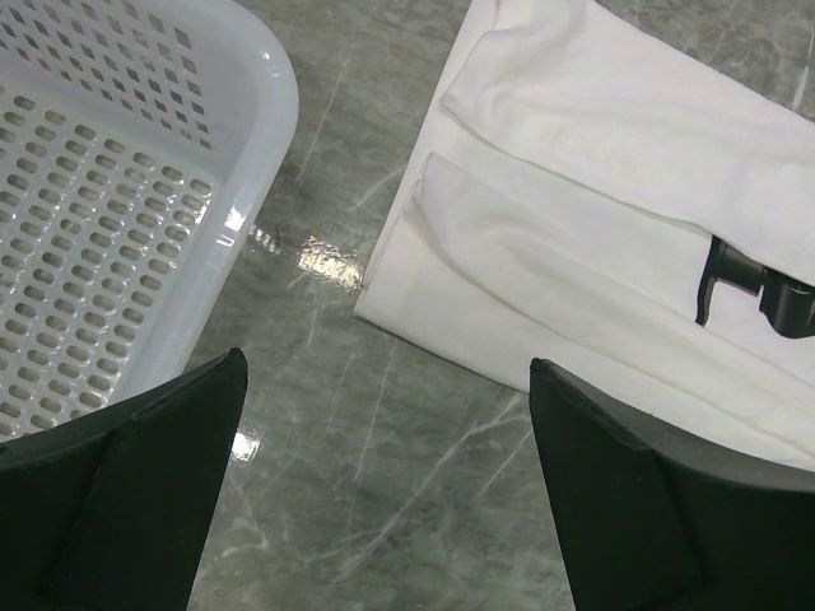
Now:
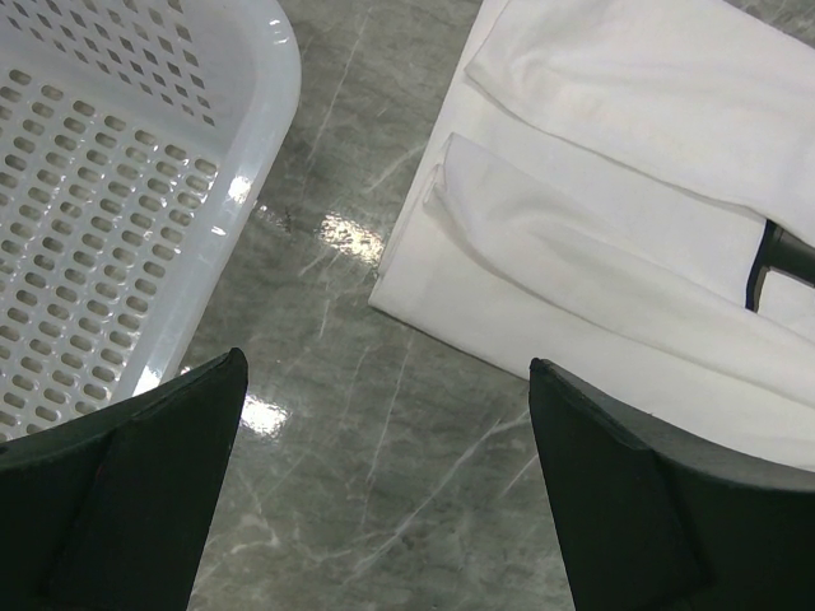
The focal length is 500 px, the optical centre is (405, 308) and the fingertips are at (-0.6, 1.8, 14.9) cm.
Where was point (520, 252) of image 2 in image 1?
[492, 262]
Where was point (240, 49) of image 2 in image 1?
[242, 80]
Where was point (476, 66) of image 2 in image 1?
[450, 97]
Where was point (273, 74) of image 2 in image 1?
[274, 102]
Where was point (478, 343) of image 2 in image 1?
[456, 349]
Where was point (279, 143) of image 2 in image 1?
[279, 163]
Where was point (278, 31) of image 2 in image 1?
[276, 64]
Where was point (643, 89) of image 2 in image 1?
[600, 119]
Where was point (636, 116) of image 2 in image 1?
[593, 143]
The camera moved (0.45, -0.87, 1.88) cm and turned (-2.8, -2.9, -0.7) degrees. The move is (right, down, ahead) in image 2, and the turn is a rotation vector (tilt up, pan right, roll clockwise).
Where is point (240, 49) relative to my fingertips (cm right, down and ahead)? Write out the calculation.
Match in image 1: (242, 80)
Lens distortion: small
Without the rotation = (242, 80) rotated by (2.8, 2.9, 0.7) degrees = (269, 52)
Shift in x = 269 - 240 = 29 px
Pixels from centre = 269 - 405 = -136 px
Depth = (focal length · move right - pixels from centre · move ahead) / shift = (500 · 0.45 - (-136) · 1.88) / 29 = (225 - (-255.68)) / 29 = 480.68 / 29 = 16.6 cm
Right of the camera ≈ -5.6 cm
Down from the camera ≈ -8.7 cm
Offset = (right, down, depth) - fingertips = (-5.6, -8.7, 16.6) - (-0.6, 1.8, 14.9) = (-5.0, -10.5, 1.7) cm
Would the fingertips close on that exact spot? no
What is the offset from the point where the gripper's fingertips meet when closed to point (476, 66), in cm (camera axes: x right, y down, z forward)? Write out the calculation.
Match in image 1: (450, 97)
Lens distortion: small
Without the rotation = (450, 97) rotated by (2.8, 2.9, 0.7) degrees = (480, 67)
Shift in x = 480 - 476 = 4 px, too small to triangulate
Estimated depth ≈ 26.4 cm
Right of the camera = (x - centre x) · depth / focal length = (476 - 405) · 26.4 / 500 = 3.7 cm
Down from the camera = (y - centre y) · depth / focal length = (66 - 308) · 26.4 / 500 = -12.8 cm
Offset = (right, down, depth) - fingertips = (3.7, -12.8, 26.4) - (-0.6, 1.8, 14.9) = (4.3, -14.6, 11.5) cm
Would the fingertips close on that exact spot? no
